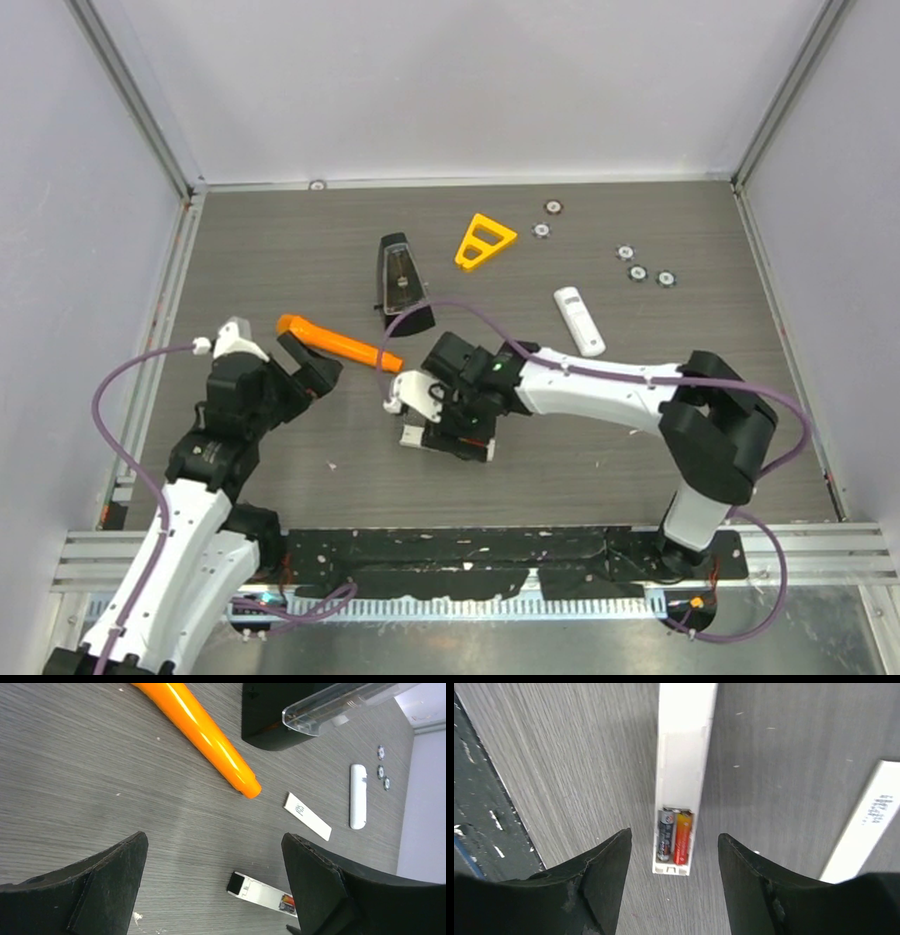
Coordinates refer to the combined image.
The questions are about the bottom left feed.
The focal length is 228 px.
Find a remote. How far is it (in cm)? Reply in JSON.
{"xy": [257, 891], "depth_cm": 30.5}
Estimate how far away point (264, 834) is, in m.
0.344
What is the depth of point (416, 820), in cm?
71.8
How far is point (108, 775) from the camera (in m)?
0.215
